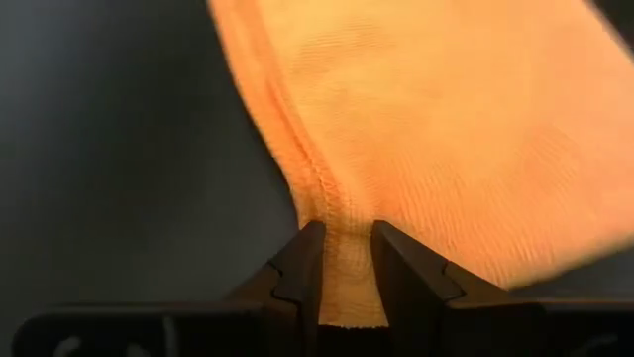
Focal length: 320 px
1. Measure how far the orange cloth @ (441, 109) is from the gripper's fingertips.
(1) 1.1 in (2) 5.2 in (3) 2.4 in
3
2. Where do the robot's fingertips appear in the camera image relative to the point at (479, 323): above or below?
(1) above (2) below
1
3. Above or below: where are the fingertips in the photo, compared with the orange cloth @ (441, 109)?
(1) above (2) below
2
